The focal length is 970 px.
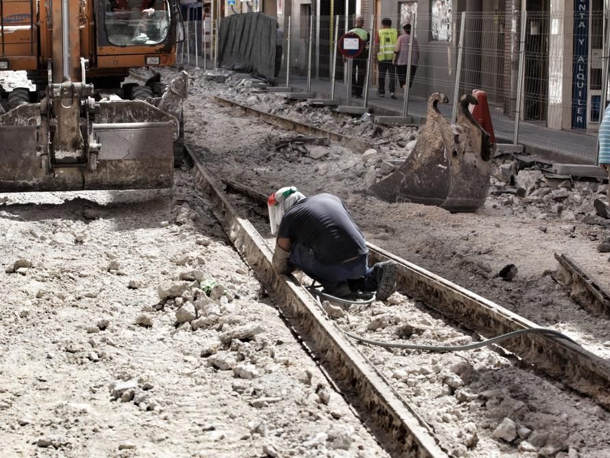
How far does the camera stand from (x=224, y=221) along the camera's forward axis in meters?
11.0

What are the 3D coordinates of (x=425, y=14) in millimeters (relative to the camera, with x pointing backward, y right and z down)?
(-25084, 3107, -5526)

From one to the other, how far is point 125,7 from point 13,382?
10.1m

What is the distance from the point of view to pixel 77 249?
9.59 meters

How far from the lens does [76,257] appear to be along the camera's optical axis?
30.3 feet

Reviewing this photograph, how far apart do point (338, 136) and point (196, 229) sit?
27.6ft

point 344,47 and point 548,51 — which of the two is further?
point 344,47

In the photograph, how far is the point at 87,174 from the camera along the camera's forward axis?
37.5 ft

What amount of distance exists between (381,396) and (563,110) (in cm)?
1316

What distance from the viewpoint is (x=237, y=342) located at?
6591 millimetres

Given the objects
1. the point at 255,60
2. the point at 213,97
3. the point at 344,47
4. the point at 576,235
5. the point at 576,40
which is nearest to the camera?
the point at 576,235

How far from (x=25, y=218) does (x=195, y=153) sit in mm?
5929

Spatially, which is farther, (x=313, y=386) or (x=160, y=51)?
(x=160, y=51)

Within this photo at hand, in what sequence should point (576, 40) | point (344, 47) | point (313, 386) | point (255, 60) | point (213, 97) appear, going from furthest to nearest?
point (255, 60) → point (213, 97) → point (344, 47) → point (576, 40) → point (313, 386)

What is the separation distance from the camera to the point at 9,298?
767cm

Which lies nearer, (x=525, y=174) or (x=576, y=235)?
(x=576, y=235)

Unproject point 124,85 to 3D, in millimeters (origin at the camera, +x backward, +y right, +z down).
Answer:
(-16261, -3016, -2397)

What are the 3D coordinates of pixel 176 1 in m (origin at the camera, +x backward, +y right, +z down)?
(-15.32, -2.03, -3.59)

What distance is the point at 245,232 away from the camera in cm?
985

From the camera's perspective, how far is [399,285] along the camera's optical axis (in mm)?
8428

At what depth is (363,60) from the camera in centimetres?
2328

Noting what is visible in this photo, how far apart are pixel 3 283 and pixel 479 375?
13.8 ft

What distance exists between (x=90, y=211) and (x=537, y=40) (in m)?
8.49
